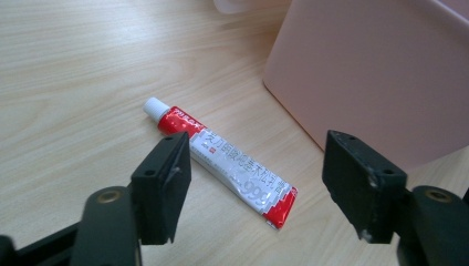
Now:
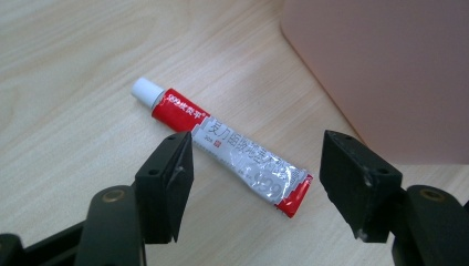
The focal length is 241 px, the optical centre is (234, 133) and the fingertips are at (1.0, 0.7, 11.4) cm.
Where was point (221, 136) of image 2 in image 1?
[216, 144]
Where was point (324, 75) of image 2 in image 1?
[299, 112]
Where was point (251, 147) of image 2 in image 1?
[242, 157]
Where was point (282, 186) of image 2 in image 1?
[270, 195]
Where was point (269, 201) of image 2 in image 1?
[258, 210]
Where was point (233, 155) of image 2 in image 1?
[226, 162]
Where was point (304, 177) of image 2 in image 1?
[290, 189]
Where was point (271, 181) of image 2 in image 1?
[259, 189]
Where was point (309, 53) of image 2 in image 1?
[286, 96]
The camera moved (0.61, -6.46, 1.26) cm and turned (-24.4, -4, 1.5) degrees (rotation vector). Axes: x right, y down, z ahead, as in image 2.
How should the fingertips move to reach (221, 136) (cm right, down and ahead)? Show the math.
In image 1: (216, 144)
Lens distortion: small
Corrected for the turn = (216, 144) rotated by (24.4, 4, -1.5) degrees = (231, 37)
Shift in y = 37 − 136 = -99 px
Pixels from centre = 37 − 133 = -96 px
Depth = (focal length × move down − pixels from centre × move ahead) ÷ shift = (241 × (-6.46) − (-96) × 1.26) ÷ (-99) = (-1556.86 − (-120.96)) ÷ (-99) = -1435.9 ÷ (-99) = 14.5 cm
Right of the camera = (x − centre x) × depth ÷ focal length = (221 − 234) × 14.5 ÷ 241 = -0.8 cm
Down from the camera = (y − centre y) × depth ÷ focal length = (136 − 133) × 14.5 ÷ 241 = 0.2 cm
Offset = (right, down, depth) − fingertips = (-0.8, 0.2, 14.5) − (1.0, 0.7, 11.4) = (-1.8, -0.5, 3.1) cm
Between the fingers? no
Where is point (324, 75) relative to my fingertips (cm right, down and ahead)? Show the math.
In image 1: (299, 112)
Lens distortion: small
Corrected for the turn = (299, 112) rotated by (24.4, 4, -1.5) degrees = (327, -7)
Shift in y = -7 − 75 = -82 px
Pixels from centre = -7 − 133 = -140 px
Depth = (focal length × move down − pixels from centre × move ahead) ÷ shift = (241 × (-6.46) − (-140) × 1.26) ÷ (-82) = (-1556.86 − (-176.4)) ÷ (-82) = -1380.46 ÷ (-82) = 16.8 cm
Right of the camera = (x − centre x) × depth ÷ focal length = (324 − 234) × 16.8 ÷ 241 = 6.3 cm
Down from the camera = (y − centre y) × depth ÷ focal length = (75 − 133) × 16.8 ÷ 241 = -4.0 cm
Offset = (right, down, depth) − fingertips = (6.3, -4.0, 16.8) − (1.0, 0.7, 11.4) = (5.3, -4.7, 5.4) cm
Between the fingers? no
